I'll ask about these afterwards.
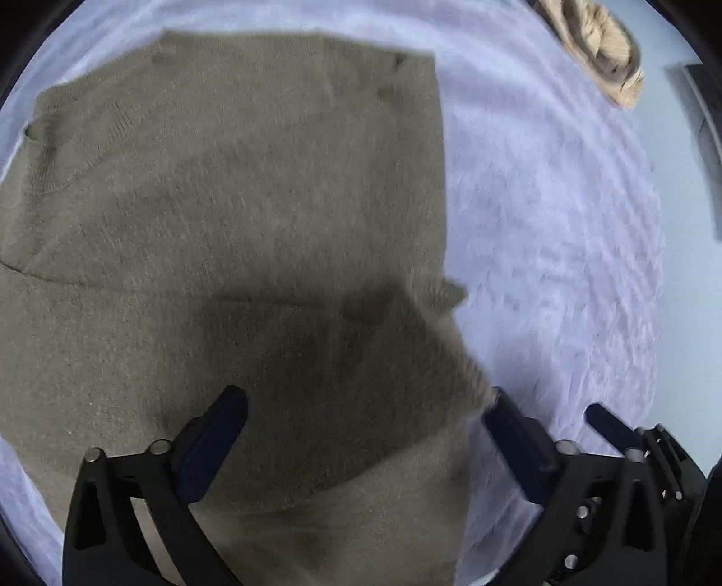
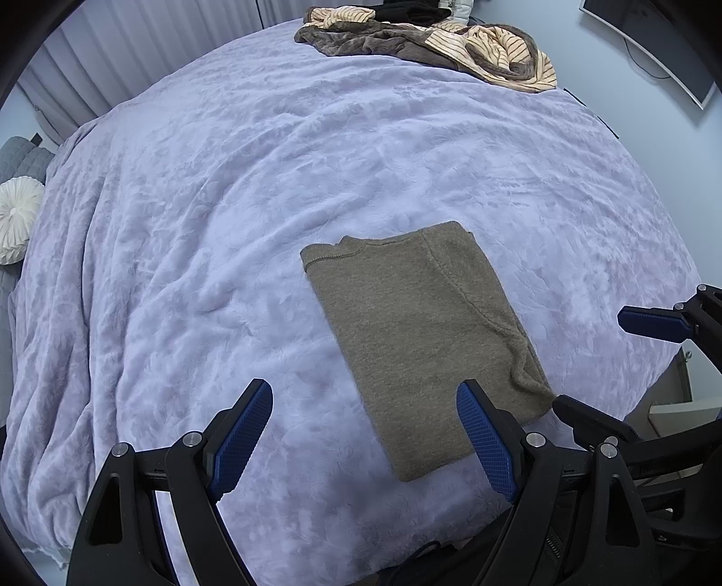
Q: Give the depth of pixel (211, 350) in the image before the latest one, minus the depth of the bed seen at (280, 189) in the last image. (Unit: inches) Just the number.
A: -11.3
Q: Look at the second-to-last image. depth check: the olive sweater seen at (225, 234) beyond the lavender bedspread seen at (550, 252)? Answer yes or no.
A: No
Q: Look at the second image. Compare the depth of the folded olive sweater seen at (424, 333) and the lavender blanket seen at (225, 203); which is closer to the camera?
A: folded olive sweater
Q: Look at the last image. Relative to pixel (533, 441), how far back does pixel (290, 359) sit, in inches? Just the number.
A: 10.2
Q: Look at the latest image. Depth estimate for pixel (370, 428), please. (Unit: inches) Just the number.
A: 11.5
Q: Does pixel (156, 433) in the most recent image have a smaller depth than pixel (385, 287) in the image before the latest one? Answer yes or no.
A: No
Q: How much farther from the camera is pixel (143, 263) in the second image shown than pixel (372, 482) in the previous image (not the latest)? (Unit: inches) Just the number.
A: 9.9
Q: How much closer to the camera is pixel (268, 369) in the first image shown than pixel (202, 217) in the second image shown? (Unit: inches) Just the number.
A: 11.2
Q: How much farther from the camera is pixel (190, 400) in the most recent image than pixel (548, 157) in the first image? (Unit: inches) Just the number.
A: 5.7
